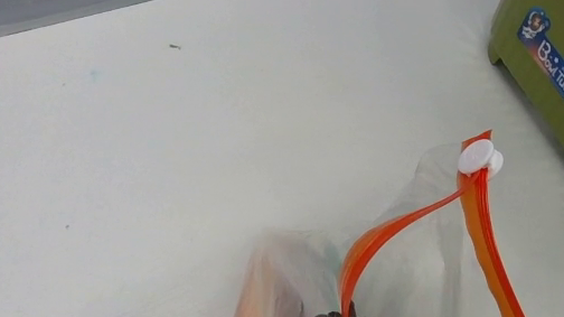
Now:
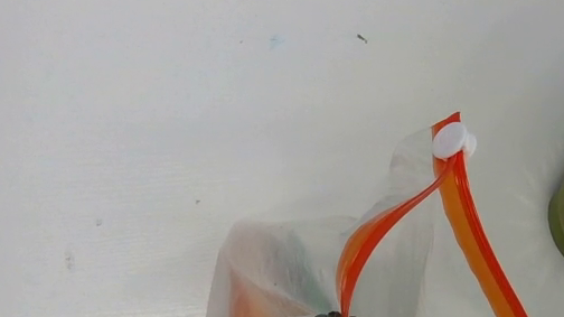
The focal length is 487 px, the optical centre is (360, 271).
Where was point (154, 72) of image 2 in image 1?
out of view
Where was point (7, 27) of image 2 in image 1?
out of view
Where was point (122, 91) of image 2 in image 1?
out of view
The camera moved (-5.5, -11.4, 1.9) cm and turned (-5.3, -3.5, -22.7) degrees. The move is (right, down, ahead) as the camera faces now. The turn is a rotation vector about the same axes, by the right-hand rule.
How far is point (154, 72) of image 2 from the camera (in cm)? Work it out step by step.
Same point in image 1: out of view, so can't triangulate
Estimated depth ~ 40.3 cm
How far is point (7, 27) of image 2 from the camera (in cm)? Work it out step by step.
Same point in image 1: out of view, so can't triangulate
Estimated depth ~ 38.0 cm
